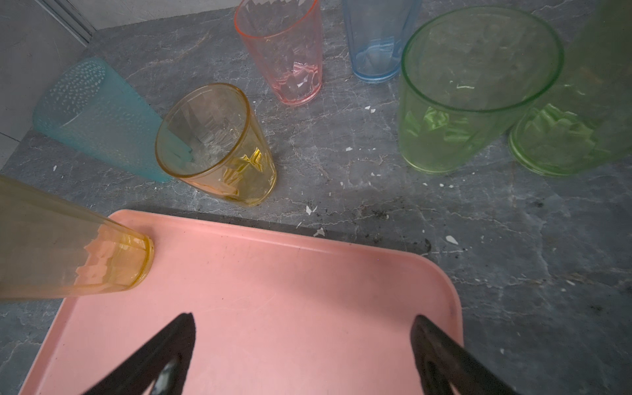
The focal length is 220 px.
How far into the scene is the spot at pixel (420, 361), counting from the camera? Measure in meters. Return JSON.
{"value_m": 0.086}
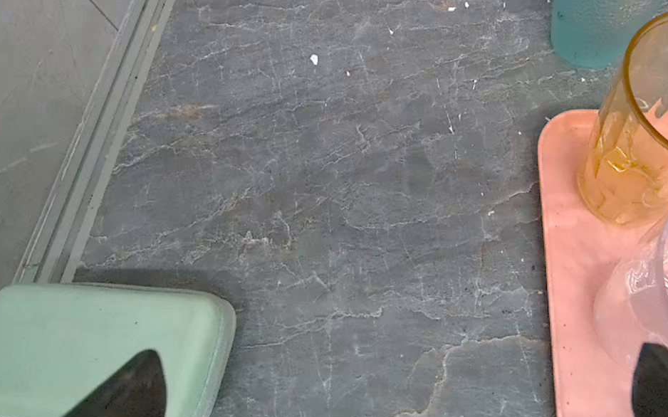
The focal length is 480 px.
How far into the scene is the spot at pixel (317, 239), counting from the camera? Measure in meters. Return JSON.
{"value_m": 0.364}
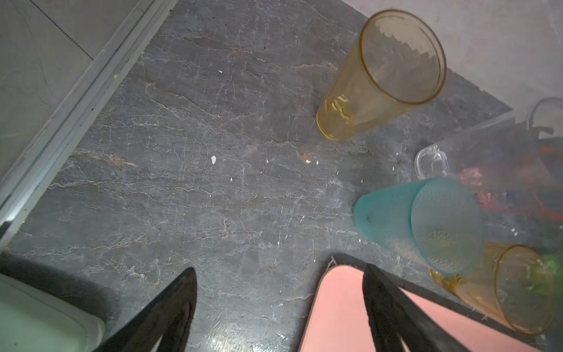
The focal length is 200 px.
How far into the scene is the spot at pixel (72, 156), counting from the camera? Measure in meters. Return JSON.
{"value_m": 0.232}
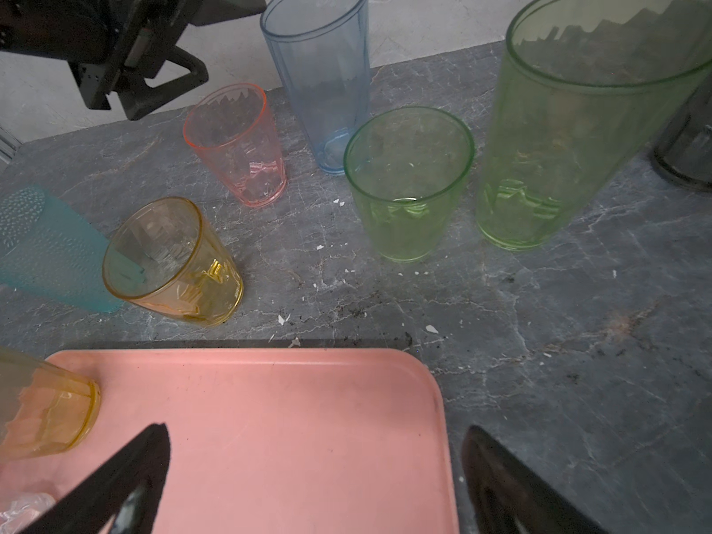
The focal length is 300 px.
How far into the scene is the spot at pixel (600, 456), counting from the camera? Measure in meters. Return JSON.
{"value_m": 0.198}
